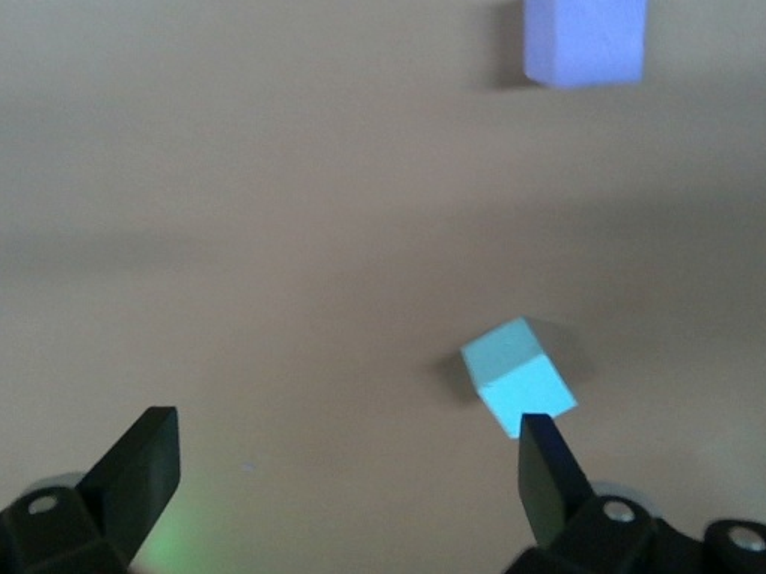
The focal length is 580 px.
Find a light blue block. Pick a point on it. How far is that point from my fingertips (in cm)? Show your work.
Where the fingertips would meet: at (349, 440), depth ~ 16.4 cm
Light blue block: at (516, 378), depth ~ 44.1 cm
Forward = object depth - fingertip depth = 44.1 - 16.4 = 27.7 cm
Right of the fingertips ~ 11.0 cm
Down from the fingertips ~ 5.8 cm
Distance = sqrt(forward**2 + right**2 + down**2) = sqrt(27.7**2 + 11.0**2 + 5.8**2) = 30.4 cm
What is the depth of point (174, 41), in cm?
39.7
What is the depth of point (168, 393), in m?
0.49
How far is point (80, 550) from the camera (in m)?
0.09
